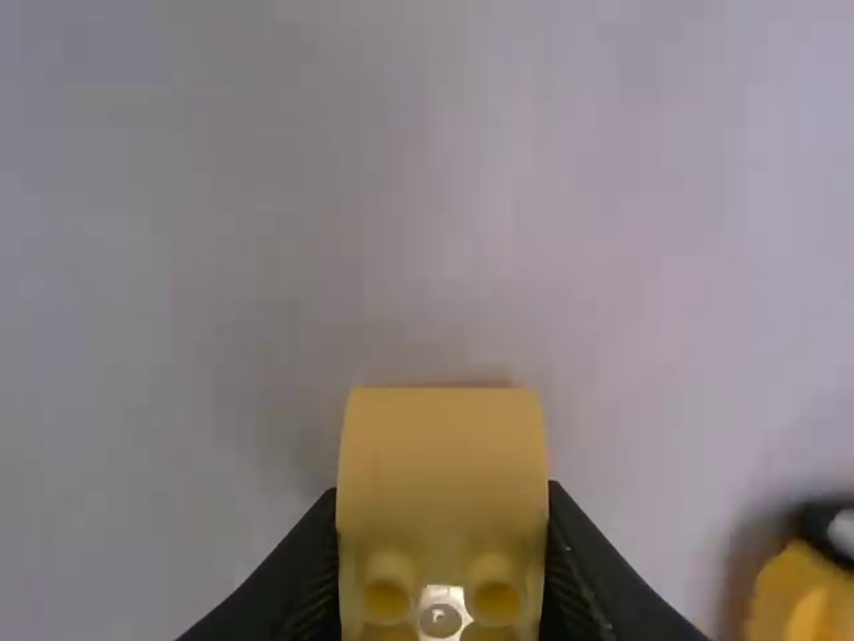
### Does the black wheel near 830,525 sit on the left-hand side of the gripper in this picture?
No

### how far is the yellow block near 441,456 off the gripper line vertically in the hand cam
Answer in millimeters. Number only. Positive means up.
21

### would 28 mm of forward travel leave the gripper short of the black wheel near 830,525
No

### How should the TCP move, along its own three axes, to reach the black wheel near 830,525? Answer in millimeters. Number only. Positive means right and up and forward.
90, -21, 16

